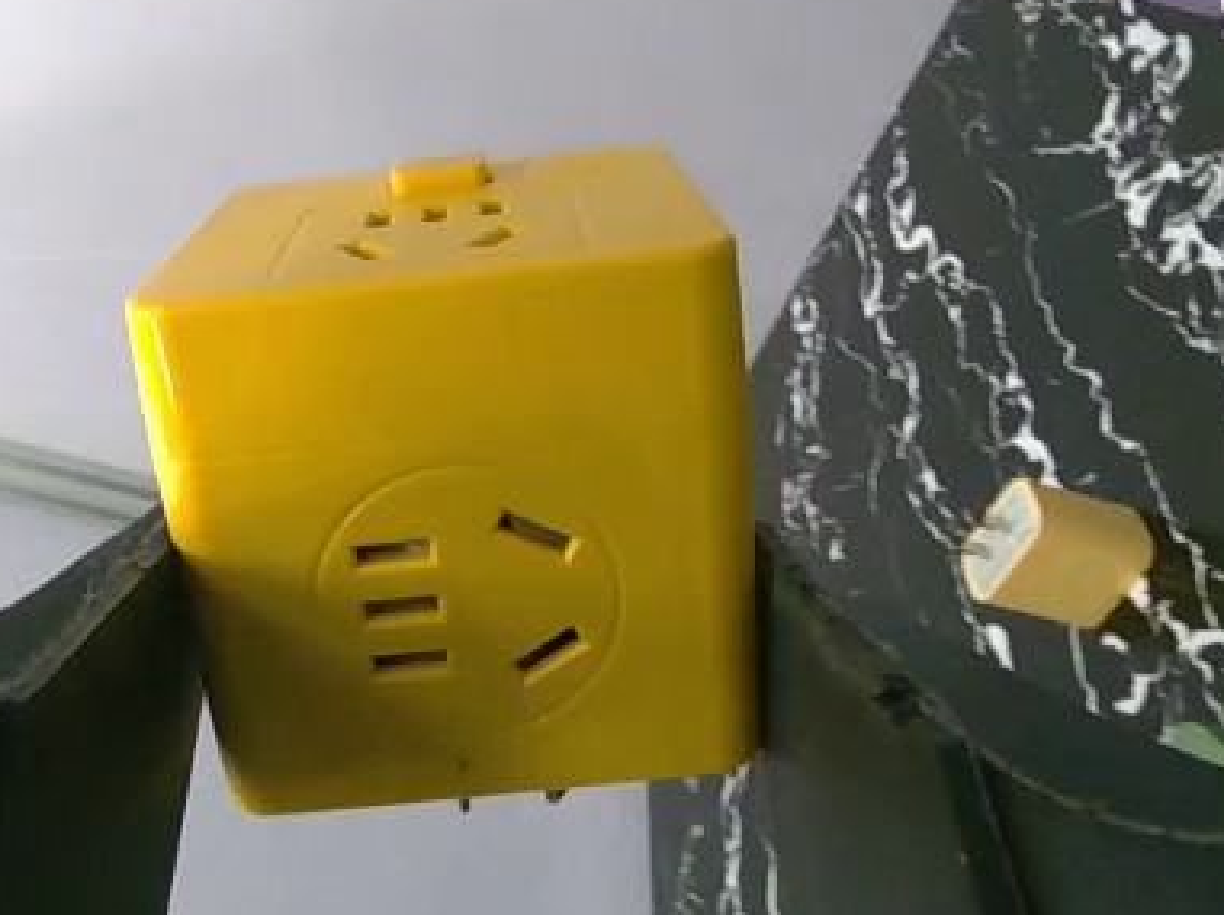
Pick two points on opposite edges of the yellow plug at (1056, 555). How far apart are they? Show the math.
Physical span ~ 4.5 cm
Opposite edges: (1039, 618), (1075, 491)
Span in the image = sqrt((1075 - 1039)**2 + (618 - 491)**2) = 132 px
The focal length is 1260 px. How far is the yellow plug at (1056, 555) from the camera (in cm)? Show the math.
Depth = focal length * physical span / span in the image = 1260 * 4.5 / 132 = 43.0 cm
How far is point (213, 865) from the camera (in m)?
0.736
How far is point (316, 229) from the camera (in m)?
0.138
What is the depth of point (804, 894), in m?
0.119
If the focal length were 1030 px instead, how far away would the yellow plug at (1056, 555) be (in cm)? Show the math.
Depth = focal length * physical span / span in the image = 1030 * 4.5 / 132 = 35.1 cm
